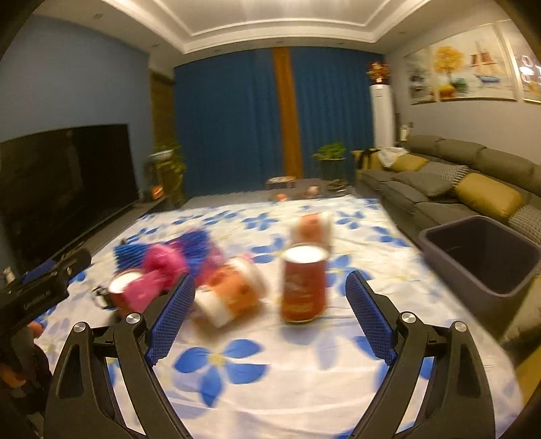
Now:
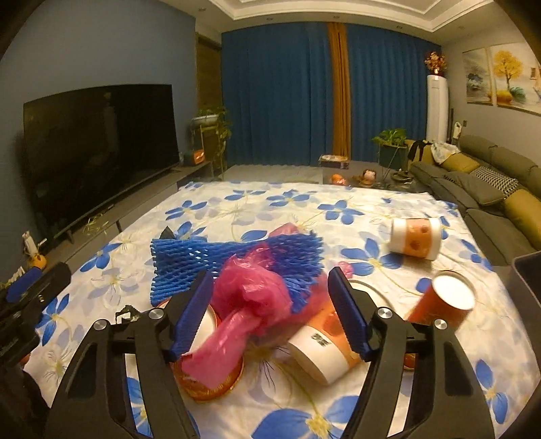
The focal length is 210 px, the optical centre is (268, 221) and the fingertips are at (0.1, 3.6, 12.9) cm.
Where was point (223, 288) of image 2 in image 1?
[146, 260]
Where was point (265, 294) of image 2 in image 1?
[166, 258]
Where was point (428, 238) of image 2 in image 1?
[318, 227]
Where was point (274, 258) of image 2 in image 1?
[180, 247]
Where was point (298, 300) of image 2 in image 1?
[193, 269]
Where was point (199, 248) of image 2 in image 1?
[143, 247]
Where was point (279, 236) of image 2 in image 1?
[187, 234]
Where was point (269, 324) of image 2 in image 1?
[173, 281]
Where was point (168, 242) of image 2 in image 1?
[124, 246]
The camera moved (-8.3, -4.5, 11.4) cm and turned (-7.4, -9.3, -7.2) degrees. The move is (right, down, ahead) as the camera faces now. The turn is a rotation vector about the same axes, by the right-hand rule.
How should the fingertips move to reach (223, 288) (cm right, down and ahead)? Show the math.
Same point in image 1: (146, 260)
Lens distortion: significant, but it mostly cancels in the depth
With the camera's turn undone = (146, 260) rotated by (7.4, 9.3, 7.2) degrees = (187, 218)
Shift in y = 218 - 288 = -70 px
Pixels from centre = 218 - 221 = -3 px
Depth = (focal length * move down - pixels from centre * move ahead) / shift = (210 * (-4.5) - (-3) * 11.4) / (-70) = (-945 - (-34.2)) / (-70) = -910.8 / (-70) = 13.0 cm
Right of the camera ≈ -3.0 cm
Down from the camera ≈ 4.4 cm
From the fingertips = (right, down, depth) - fingertips = (-3.0, 4.4, 13.0) - (0.1, 3.6, 12.9) = (-3.1, 0.8, 0.1) cm
Would closing now pinch that exact spot? maybe
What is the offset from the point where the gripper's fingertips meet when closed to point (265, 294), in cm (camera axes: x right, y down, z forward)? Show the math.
Same point in image 1: (166, 258)
Lens distortion: small
With the camera's turn undone = (166, 258) rotated by (7.4, 9.3, 7.2) degrees = (204, 219)
Shift in y = 219 - 294 = -75 px
Pixels from centre = 219 - 221 = -2 px
Depth = (focal length * move down - pixels from centre * move ahead) / shift = (210 * (-4.5) - (-2) * 11.4) / (-75) = (-945 - (-22.8)) / (-75) = -922.2 / (-75) = 12.3 cm
Right of the camera ≈ -0.2 cm
Down from the camera ≈ 4.5 cm
From the fingertips = (right, down, depth) - fingertips = (-0.2, 4.5, 12.3) - (0.1, 3.6, 12.9) = (-0.3, 0.9, -0.6) cm
Would closing now pinch that exact spot? yes
